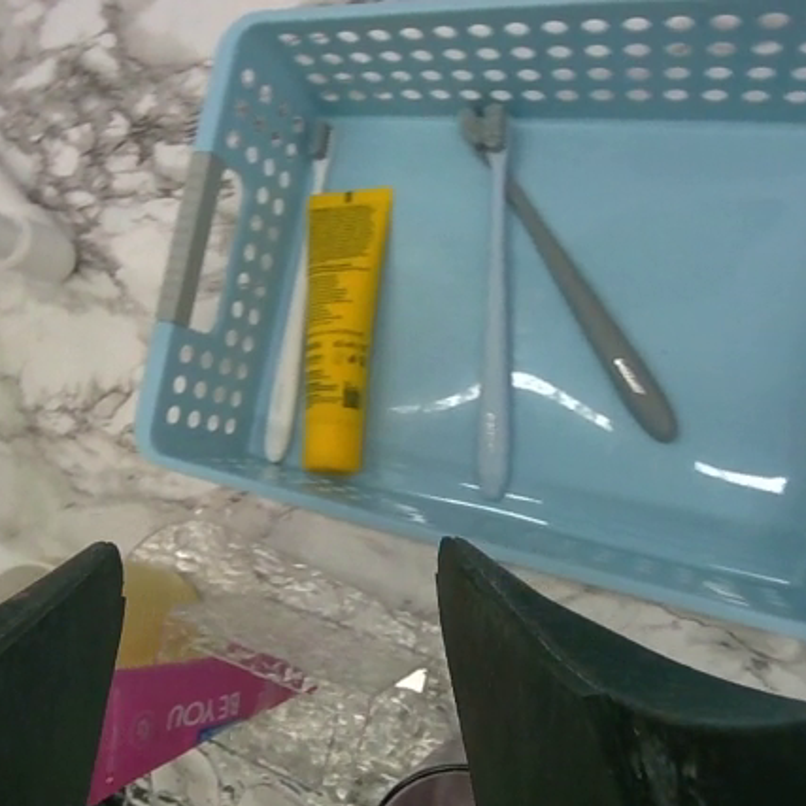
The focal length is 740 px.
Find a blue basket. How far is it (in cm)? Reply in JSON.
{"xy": [710, 150], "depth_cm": 31.8}
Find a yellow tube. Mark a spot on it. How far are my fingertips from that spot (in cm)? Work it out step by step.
Where the fingertips would meet: at (278, 555), depth ≈ 14.9 cm
Yellow tube: at (350, 221), depth ≈ 38.1 cm
Forward = object depth - fingertip depth = 38.1 - 14.9 = 23.2 cm
Right of the fingertips ≈ 2.8 cm
Down from the fingertips ≈ -14.2 cm
Distance = √(forward² + right² + down²) = √(23.2² + 2.8² + (-14.2)²) = 27.3 cm
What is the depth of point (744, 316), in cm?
30.9
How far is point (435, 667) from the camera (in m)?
0.36
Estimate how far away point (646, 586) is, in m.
0.25
